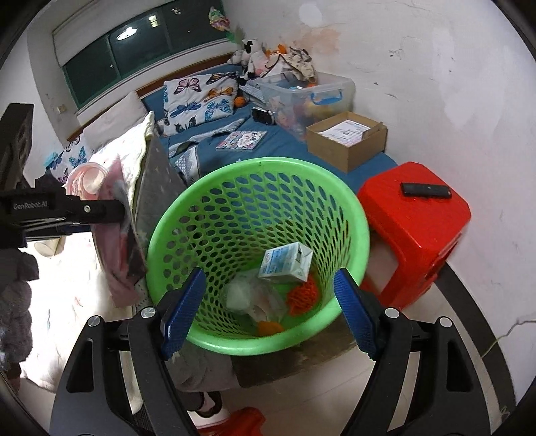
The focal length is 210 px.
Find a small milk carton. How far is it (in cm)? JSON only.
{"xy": [286, 261], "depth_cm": 36.5}
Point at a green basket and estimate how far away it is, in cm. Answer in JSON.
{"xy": [201, 214], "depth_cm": 32.7}
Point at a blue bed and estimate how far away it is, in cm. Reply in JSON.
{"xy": [284, 141], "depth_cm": 86.9}
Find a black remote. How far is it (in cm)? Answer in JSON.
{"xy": [425, 190], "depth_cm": 41.8}
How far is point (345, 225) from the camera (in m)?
0.24
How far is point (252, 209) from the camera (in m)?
0.37
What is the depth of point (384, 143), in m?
0.70
